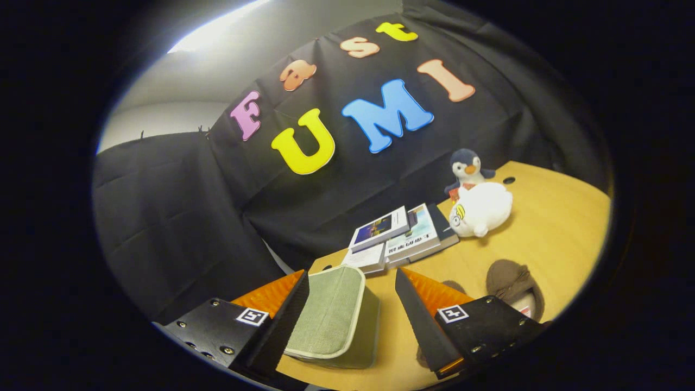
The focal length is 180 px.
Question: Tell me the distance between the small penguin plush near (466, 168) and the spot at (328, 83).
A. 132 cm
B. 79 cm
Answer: B. 79 cm

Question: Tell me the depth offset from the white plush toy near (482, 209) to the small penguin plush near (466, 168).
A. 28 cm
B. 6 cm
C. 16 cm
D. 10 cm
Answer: D. 10 cm

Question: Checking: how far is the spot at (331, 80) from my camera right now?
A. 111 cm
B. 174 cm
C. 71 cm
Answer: C. 71 cm

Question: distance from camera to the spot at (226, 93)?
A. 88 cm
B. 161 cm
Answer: B. 161 cm

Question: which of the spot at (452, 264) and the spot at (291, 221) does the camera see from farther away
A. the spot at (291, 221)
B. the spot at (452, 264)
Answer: A. the spot at (291, 221)

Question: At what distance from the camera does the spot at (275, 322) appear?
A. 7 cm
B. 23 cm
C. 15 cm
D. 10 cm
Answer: A. 7 cm

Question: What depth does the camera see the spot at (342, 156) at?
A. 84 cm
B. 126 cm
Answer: A. 84 cm

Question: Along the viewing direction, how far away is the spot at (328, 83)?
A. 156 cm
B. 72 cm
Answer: B. 72 cm

